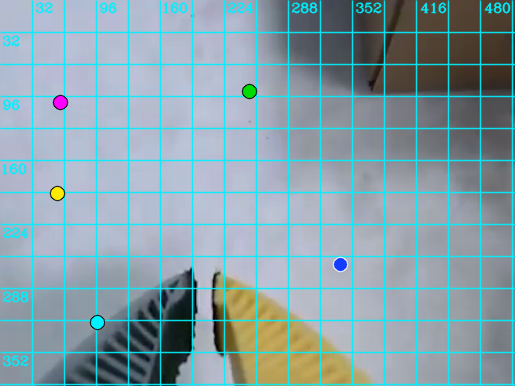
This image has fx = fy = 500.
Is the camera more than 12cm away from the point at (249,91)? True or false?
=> True
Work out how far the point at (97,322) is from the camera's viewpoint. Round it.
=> Roughly 16cm
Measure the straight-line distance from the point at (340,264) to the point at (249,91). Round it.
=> Roughly 7cm
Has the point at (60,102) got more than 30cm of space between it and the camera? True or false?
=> False
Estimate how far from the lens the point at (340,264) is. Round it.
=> Roughly 16cm
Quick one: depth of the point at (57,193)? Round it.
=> Roughly 17cm
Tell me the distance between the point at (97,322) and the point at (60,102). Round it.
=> Roughly 8cm
